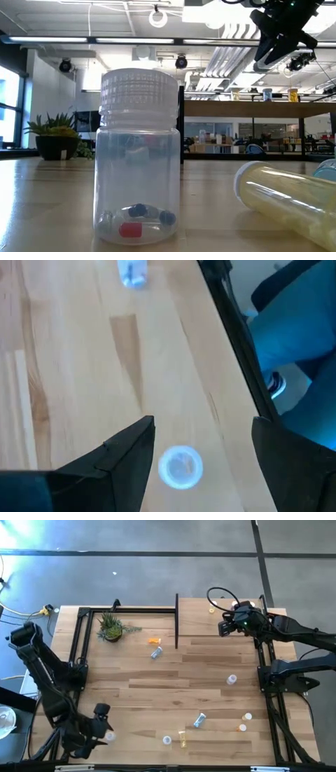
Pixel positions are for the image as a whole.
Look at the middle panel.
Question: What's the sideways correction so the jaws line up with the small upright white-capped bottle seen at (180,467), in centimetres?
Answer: Roughly 1.7 centimetres to the left.

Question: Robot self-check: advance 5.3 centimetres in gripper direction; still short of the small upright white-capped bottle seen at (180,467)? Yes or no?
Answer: yes

